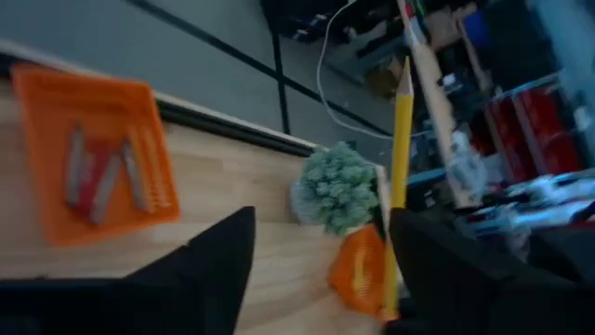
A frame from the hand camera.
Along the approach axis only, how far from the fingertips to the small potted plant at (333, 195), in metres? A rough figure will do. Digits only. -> 0.32
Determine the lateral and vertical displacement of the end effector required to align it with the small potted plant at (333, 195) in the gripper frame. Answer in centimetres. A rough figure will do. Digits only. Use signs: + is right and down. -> [4, 14]
